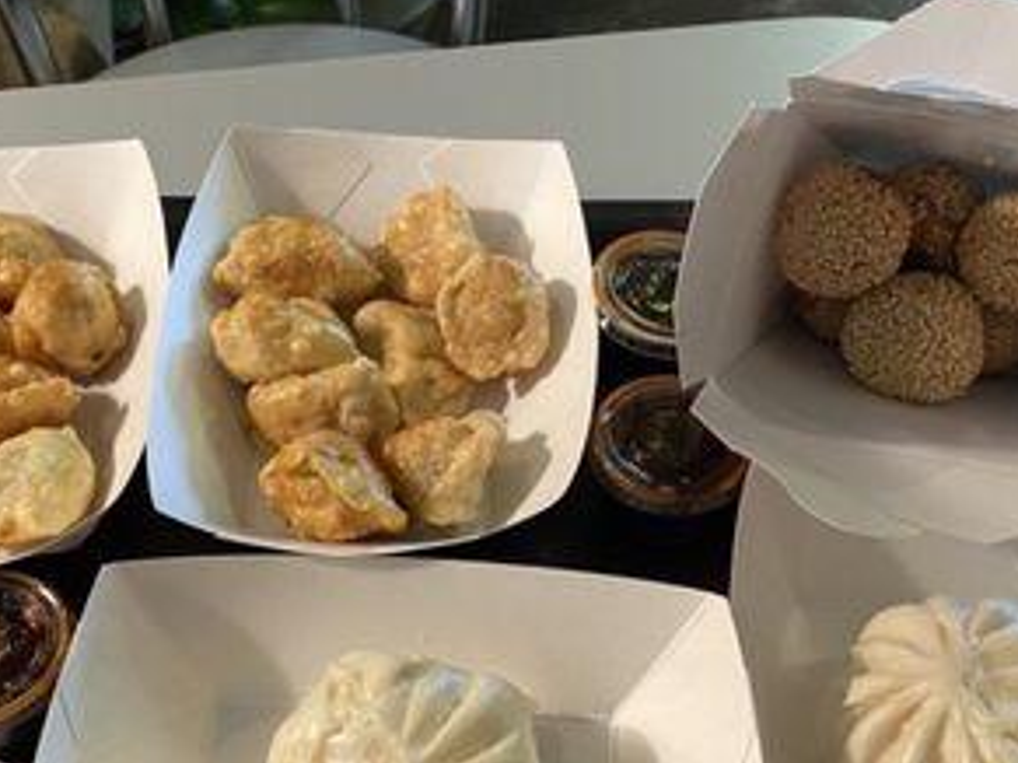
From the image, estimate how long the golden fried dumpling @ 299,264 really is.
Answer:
Tip to tip, the golden fried dumpling @ 299,264 measures about 1.9 inches.
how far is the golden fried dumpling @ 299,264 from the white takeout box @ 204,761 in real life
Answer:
Between the white takeout box @ 204,761 and the golden fried dumpling @ 299,264, the distance is 6.7 inches.
